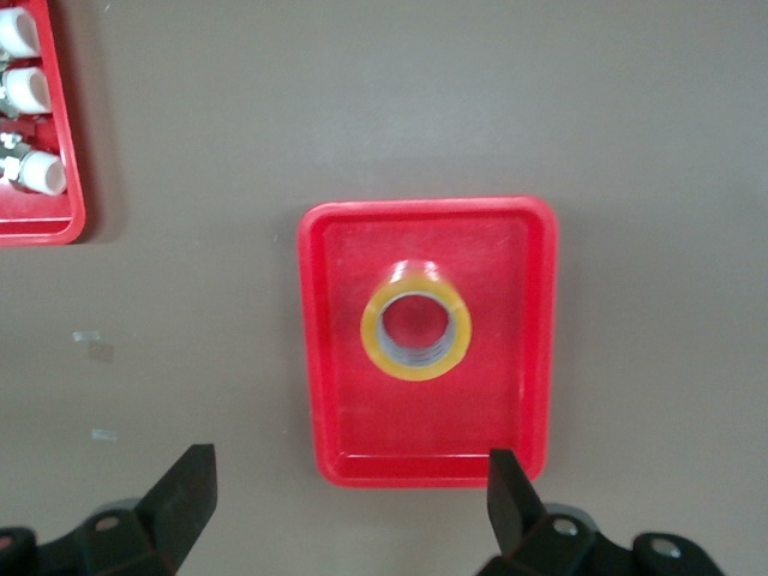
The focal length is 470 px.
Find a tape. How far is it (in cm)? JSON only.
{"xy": [417, 334], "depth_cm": 52.8}
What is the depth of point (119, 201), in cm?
50.9
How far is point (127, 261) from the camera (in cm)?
52.5
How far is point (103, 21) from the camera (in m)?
0.47
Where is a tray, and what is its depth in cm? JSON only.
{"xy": [331, 397], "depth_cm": 54.3}
